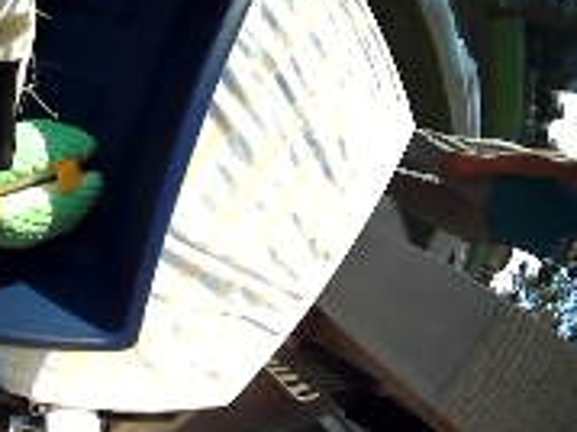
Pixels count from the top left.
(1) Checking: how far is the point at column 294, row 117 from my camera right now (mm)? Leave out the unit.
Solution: 272
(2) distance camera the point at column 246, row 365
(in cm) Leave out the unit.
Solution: 41
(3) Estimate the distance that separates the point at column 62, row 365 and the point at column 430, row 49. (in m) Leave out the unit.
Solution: 2.90
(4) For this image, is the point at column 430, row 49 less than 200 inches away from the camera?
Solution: Yes.
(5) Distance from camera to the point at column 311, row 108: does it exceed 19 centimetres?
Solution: Yes.
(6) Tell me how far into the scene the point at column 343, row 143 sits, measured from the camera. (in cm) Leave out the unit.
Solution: 35
